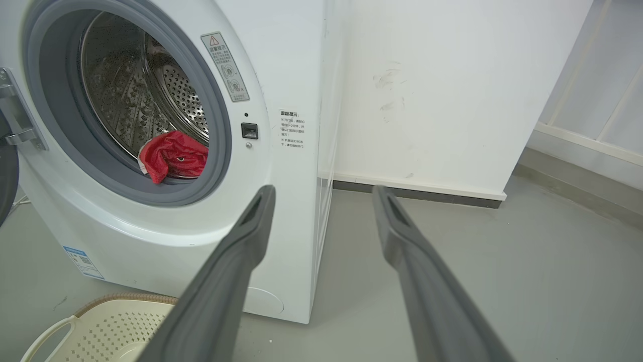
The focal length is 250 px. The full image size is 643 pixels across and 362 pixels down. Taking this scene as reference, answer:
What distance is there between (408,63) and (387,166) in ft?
1.242

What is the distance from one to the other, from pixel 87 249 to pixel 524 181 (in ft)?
5.505

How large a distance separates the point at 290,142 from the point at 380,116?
65.1 centimetres

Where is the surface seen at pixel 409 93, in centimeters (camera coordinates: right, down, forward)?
(30.6, -28.6, 83.7)

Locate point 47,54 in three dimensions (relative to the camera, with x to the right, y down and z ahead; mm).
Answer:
(-413, -188, 352)

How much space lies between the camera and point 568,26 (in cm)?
67.0

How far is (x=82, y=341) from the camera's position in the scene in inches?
17.26

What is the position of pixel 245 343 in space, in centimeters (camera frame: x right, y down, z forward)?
(-16.4, 37.0, 54.4)

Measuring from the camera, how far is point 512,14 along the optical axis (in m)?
0.680

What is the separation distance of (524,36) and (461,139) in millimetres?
344

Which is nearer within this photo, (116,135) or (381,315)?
(116,135)

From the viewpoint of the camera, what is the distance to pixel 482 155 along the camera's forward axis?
897mm

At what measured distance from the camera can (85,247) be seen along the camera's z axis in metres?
0.549

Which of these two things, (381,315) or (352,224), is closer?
(381,315)

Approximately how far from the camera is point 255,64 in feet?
0.912

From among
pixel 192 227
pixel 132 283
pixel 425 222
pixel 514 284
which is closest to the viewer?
pixel 192 227

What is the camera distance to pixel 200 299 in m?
0.063

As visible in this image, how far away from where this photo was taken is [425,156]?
93.7 centimetres

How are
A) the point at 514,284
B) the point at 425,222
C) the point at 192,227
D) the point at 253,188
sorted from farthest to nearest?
the point at 425,222, the point at 514,284, the point at 192,227, the point at 253,188

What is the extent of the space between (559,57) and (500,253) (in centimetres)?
63.3

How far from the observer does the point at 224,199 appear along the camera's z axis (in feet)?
1.396

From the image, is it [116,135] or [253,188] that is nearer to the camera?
[253,188]

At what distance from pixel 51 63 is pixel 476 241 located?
1.153m
